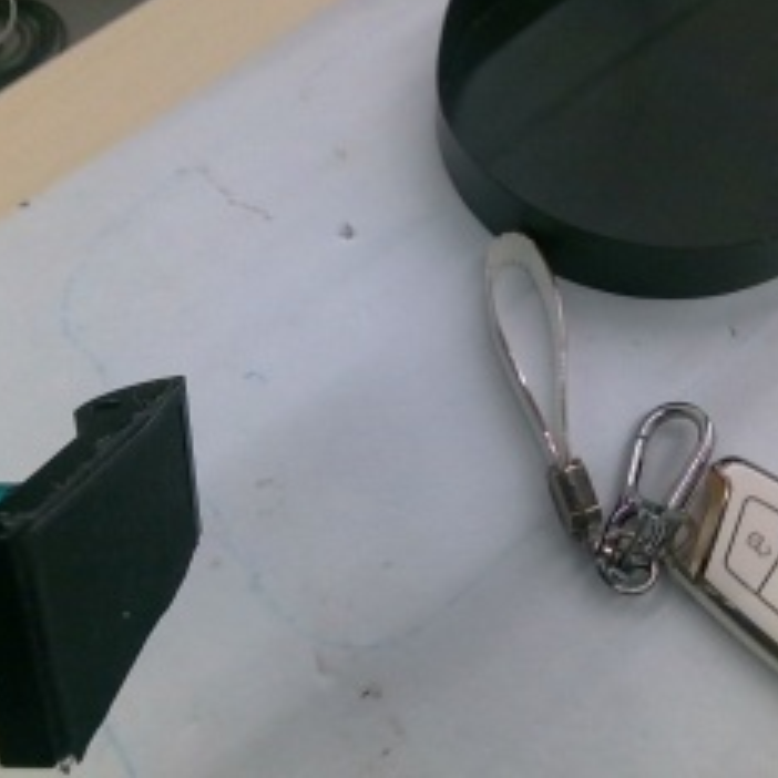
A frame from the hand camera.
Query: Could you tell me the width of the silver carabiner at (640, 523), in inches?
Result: 0.7 in
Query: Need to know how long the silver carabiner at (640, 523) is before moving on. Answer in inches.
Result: 2.2 in
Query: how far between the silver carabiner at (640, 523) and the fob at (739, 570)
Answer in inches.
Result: 1.0 in
